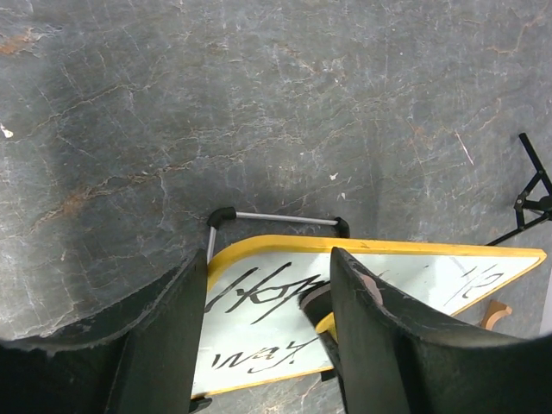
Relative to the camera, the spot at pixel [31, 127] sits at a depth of 22.8 centimeters.
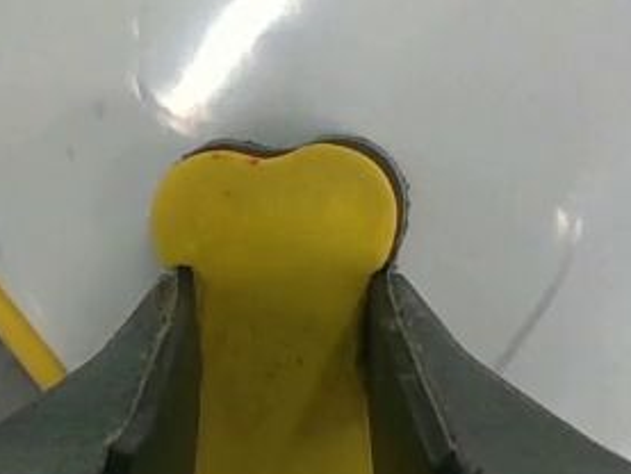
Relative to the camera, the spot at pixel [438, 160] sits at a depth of 16.2 centimeters.
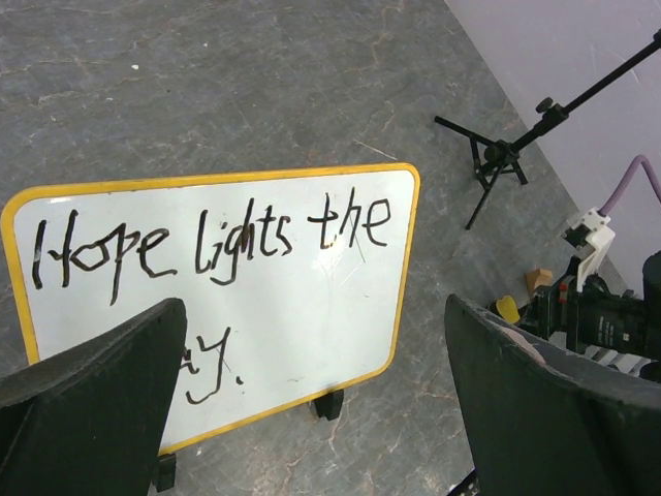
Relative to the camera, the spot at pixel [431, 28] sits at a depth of 79.5 centimeters.
